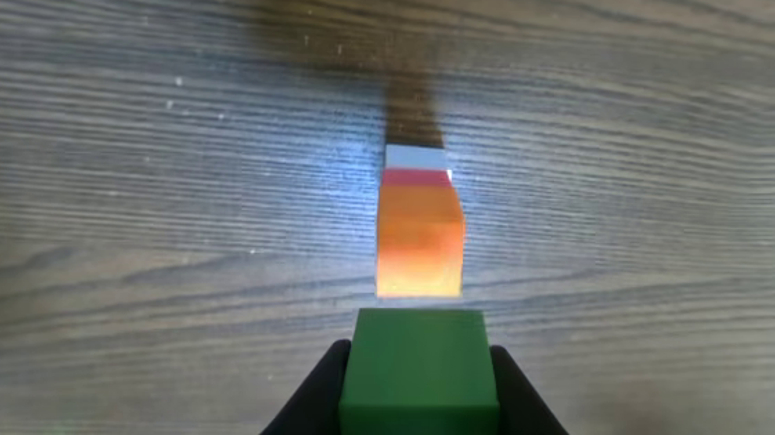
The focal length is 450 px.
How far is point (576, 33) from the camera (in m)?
0.179
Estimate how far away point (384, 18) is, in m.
0.173
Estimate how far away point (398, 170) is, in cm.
16.7
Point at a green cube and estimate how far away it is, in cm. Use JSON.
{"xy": [420, 399], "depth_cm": 7.7}
